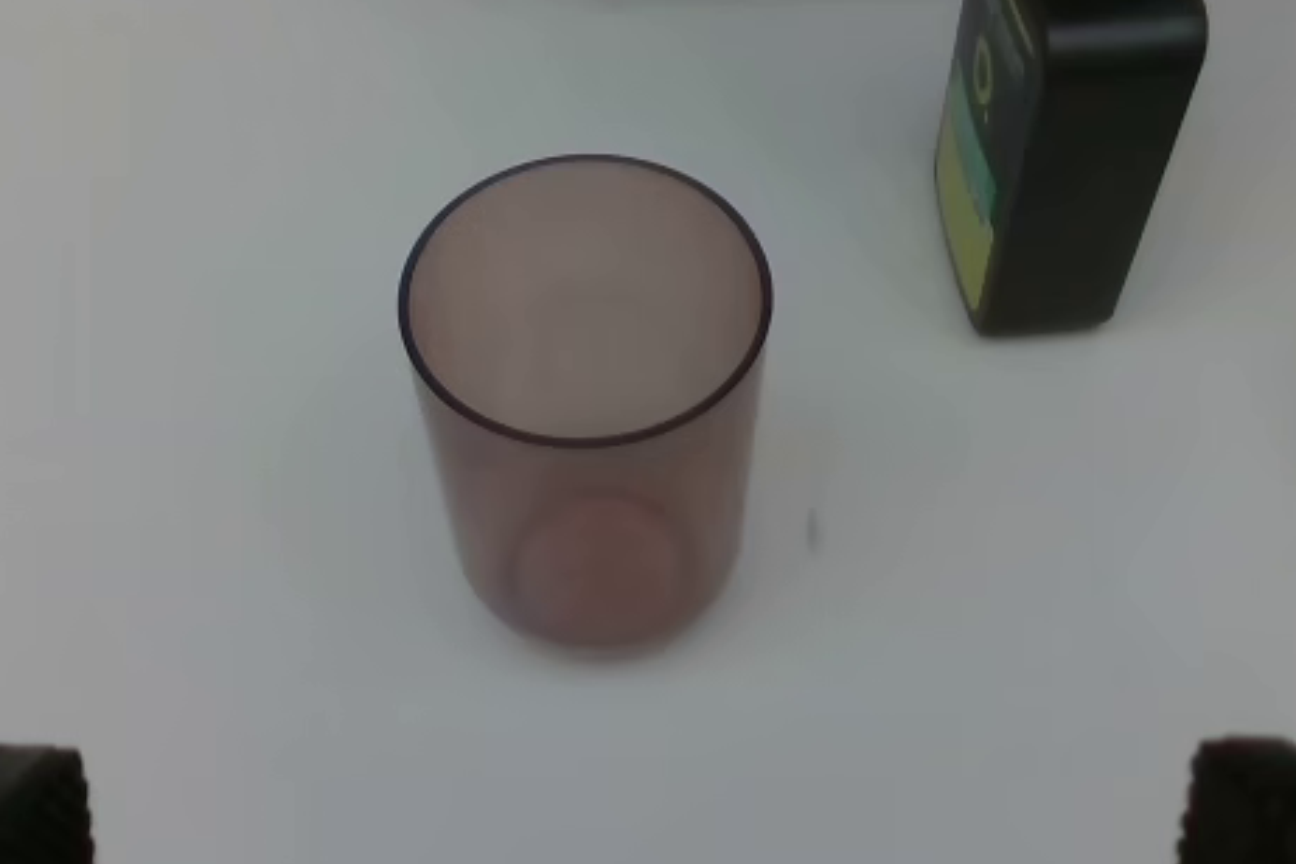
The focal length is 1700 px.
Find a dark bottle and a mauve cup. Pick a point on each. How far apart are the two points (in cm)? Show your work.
Dark bottle: pixel (1084, 9), depth ≈ 35.8 cm
Mauve cup: pixel (584, 295), depth ≈ 36.2 cm
Difference in the image plane ≈ 12.0 cm
Depth difference = 36.2 - 35.8 = 0.4 cm
Distance = √(difference in the image plane² + depth difference²) = √(12.0² + 0.4²) = 12.0 cm
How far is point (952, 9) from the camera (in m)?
0.52
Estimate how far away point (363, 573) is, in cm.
39.9
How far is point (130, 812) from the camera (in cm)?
36.3
